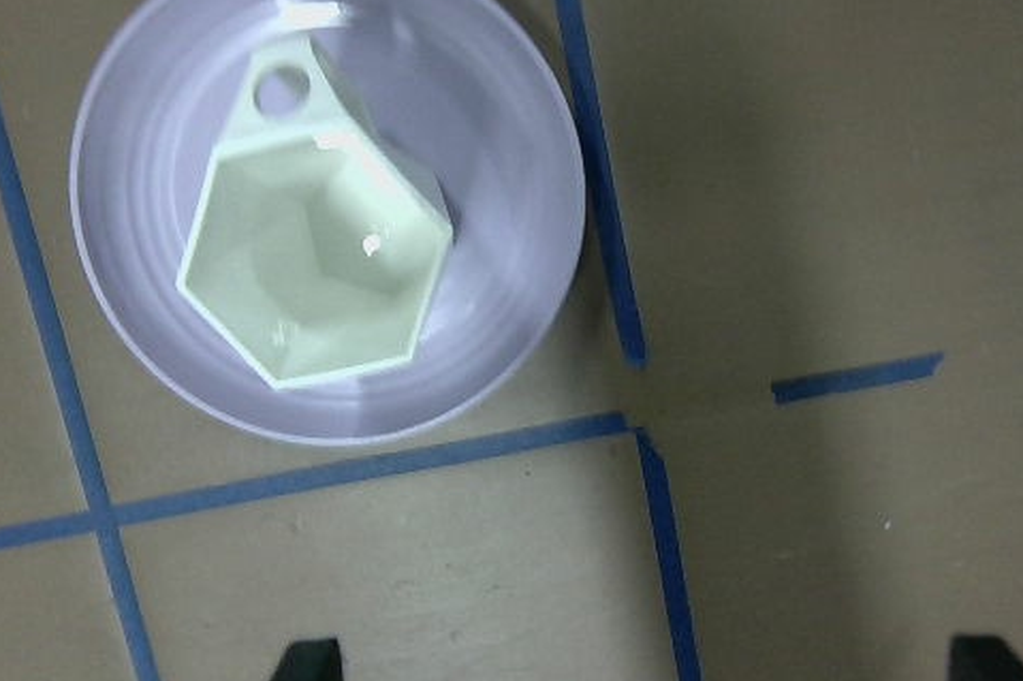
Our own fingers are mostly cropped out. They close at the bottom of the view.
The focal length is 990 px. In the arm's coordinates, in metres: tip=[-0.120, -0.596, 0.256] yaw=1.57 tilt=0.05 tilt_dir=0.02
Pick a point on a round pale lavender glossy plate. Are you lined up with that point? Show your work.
Round pale lavender glossy plate: at (451, 77)
Where the gripper would land: (602, 331)
Error right in the image ≈ -0.059 m
Error up in the image ≈ 0.106 m
Image right, in the arm's axes = (cos(yaw), sin(yaw)) = (cos(1.57), sin(1.57)) = (0.001, 1.000)
Image up, in the arm's axes = (-sin(yaw), cos(yaw)) = (-1.000, 0.001)
Move = error right × image right + error up × image up = -0.059 × (0.001, 1.000) + 0.106 × (-1.000, 0.001) = (-0.106, -0.059) m
New position = tip + move = (-0.120, -0.596) + (-0.106, -0.059) = (-0.226, -0.655) m
Distance to move = √((-0.106)² + (-0.059)²) = 0.121 m
Lined up (within 0.02 m)? 0.121 ≥ 0.02, so no
